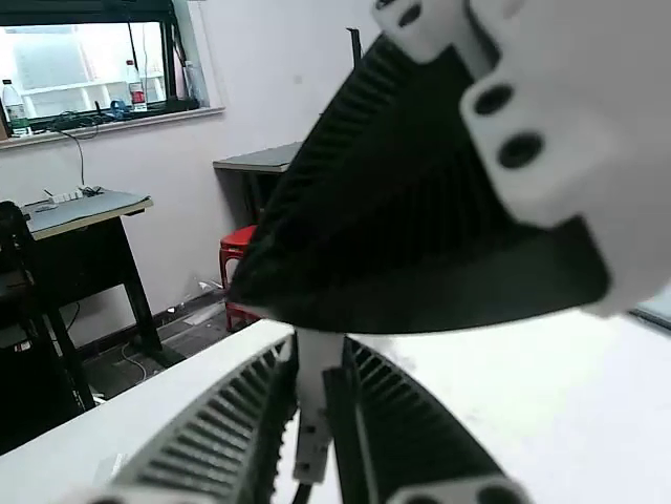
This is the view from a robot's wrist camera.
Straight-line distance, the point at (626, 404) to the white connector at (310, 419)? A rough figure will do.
I'd say 37 centimetres.
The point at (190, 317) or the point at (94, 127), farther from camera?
The point at (190, 317) is the farther one.
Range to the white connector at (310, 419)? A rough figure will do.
Looks like 12 centimetres.
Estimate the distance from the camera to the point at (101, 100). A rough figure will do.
Looks like 197 centimetres.
